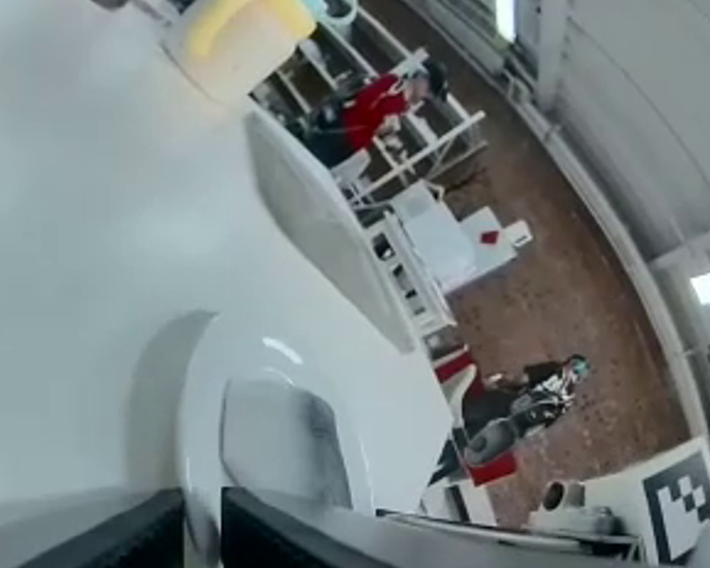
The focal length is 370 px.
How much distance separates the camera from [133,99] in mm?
210

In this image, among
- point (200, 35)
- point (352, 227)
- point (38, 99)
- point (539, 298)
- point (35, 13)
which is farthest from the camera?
point (539, 298)

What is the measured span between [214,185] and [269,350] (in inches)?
5.84

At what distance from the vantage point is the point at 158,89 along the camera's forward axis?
25.5 centimetres

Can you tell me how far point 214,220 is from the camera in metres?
0.224

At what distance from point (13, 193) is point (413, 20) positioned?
5.515 metres

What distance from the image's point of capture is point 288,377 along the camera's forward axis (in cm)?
16.7

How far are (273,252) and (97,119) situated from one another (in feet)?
0.528

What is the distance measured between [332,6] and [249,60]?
5.459 m

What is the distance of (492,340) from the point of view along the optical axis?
13.060 feet

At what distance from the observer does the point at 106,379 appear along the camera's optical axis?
0.319 feet

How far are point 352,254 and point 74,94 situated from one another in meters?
0.431

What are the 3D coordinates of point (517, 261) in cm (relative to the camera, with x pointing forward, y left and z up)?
(398.7, -165.7, 22.5)

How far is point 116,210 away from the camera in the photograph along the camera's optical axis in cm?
14.1

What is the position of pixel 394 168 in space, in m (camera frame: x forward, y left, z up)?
(3.952, -0.435, 1.178)

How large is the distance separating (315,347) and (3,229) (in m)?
0.211

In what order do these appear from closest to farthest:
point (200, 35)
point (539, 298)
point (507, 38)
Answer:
point (200, 35) → point (507, 38) → point (539, 298)

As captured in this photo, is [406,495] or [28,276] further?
[406,495]

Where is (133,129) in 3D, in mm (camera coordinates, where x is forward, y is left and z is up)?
(190, 127, 99)

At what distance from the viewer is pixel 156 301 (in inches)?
5.41

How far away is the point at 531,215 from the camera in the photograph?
398.3cm

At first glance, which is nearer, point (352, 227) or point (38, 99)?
point (38, 99)
